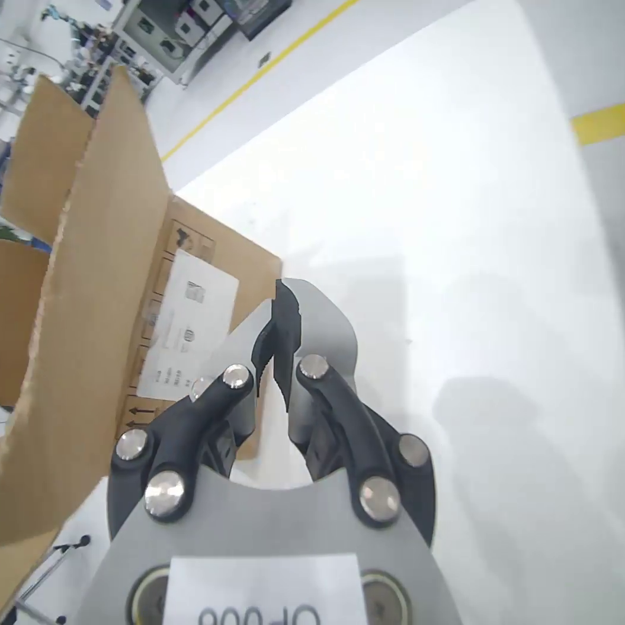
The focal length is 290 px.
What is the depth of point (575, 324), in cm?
16.6
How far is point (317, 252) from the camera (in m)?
0.333
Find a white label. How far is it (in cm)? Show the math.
Pixel: (193, 321)
Edges: (171, 400), (209, 265)
Size in the image = √((209 − 171)² + (400 − 265)²) = 140 px
True size ≈ 13.0 cm
Depth = focal length × true size ÷ size in the image = 290 × 13.0 ÷ 140 = 26.9 cm
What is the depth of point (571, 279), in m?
0.173
